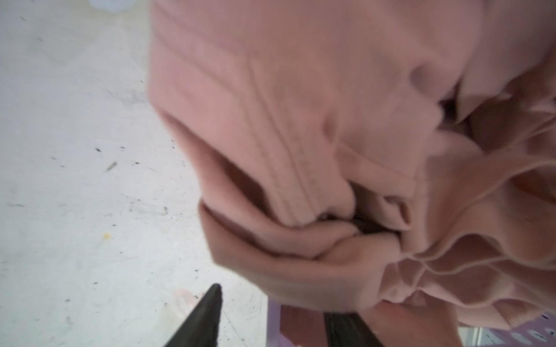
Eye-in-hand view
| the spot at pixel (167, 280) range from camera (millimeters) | 159 |
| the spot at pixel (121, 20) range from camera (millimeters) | 141 |
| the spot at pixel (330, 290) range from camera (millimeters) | 60 |
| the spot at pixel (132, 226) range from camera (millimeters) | 152 |
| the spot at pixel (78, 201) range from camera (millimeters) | 146 |
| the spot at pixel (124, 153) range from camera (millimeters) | 148 |
